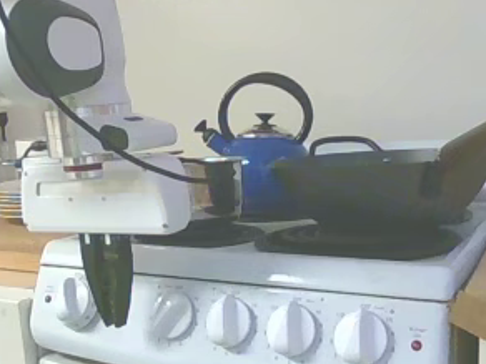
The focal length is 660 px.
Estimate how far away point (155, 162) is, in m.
0.602
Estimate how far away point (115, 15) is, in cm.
63.5
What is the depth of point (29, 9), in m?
0.524
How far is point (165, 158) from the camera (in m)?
0.616
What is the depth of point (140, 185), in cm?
61.6
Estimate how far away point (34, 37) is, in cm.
52.1
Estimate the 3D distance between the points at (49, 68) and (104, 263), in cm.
21.6
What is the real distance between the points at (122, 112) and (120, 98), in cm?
1.3
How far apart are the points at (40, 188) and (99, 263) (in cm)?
10.2
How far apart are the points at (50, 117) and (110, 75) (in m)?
0.069
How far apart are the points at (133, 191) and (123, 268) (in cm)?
9.2
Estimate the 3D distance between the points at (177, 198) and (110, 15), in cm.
18.5
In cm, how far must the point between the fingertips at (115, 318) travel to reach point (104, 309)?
1.7
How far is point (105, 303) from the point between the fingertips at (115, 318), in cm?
2.1
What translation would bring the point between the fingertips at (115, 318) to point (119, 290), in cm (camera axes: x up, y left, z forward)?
3.2, -0.7, -1.7
